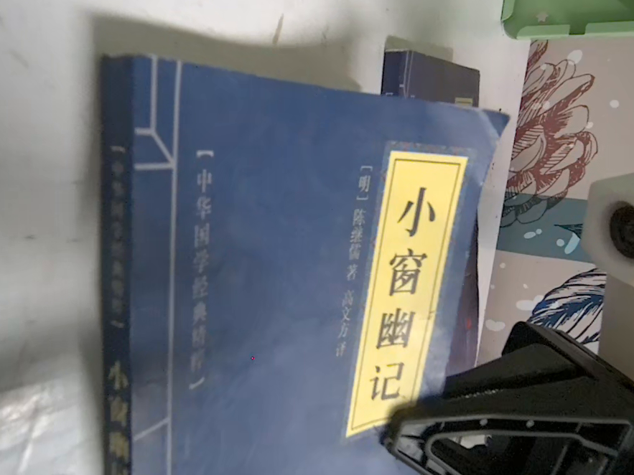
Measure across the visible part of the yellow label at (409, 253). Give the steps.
Actual span ≈ 8.9 cm
Edges: (375, 426), (429, 154)
Span in pixels = √((429 − 375)² + (426 − 154)²) = 277 px
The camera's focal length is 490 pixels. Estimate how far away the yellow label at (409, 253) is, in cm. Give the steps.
Depth = focal length × actual span / span in pixels = 490 × 8.9 / 277 = 15.7 cm
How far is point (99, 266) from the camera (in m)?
0.09
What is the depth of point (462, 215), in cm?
16.2
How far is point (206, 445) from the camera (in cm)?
11.2
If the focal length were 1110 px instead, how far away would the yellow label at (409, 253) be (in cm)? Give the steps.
Depth = focal length × actual span / span in pixels = 1110 × 8.9 / 277 = 35.7 cm
